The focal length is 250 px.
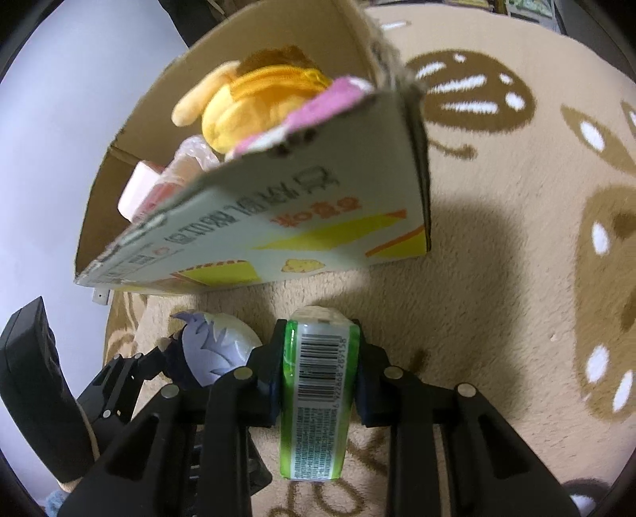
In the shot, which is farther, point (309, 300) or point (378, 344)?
point (309, 300)

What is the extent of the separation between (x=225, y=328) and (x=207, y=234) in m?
0.076

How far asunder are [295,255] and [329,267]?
32 millimetres

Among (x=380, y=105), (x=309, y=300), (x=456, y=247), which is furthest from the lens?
(x=309, y=300)

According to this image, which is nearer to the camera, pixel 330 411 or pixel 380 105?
pixel 380 105

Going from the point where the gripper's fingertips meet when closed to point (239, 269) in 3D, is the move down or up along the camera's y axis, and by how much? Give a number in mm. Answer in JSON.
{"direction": "up", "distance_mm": 34}

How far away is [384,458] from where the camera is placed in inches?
4.19

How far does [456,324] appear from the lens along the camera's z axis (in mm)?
110

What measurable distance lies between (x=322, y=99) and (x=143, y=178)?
0.162 m

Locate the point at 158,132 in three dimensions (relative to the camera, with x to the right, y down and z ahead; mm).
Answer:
(-148, -122, 168)

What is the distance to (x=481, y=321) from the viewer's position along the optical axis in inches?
4.06

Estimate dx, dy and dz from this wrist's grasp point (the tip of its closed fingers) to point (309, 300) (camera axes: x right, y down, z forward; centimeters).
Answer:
(-0.6, -1.4, 2.2)

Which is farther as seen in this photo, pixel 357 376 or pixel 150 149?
pixel 150 149

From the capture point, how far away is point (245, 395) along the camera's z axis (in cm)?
7.1

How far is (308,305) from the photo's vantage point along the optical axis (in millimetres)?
152

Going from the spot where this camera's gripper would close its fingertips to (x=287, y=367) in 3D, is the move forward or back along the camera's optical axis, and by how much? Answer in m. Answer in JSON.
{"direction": "back", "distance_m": 0.047}

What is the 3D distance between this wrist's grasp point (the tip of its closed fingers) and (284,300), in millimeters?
40

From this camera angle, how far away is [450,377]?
10.4cm

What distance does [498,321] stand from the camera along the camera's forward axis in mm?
98

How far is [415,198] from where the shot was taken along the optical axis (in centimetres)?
6.1

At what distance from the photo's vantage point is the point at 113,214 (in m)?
0.170

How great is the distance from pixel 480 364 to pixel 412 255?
2.75 inches

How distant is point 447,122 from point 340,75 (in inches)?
3.37

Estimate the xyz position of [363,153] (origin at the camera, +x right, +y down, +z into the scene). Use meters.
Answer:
(0.008, -0.020, 0.042)

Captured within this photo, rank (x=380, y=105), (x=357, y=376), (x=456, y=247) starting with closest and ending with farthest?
(x=380, y=105)
(x=357, y=376)
(x=456, y=247)

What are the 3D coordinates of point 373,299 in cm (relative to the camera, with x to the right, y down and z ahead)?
(3.1, 2.0, 13.3)

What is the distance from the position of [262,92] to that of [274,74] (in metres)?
0.011
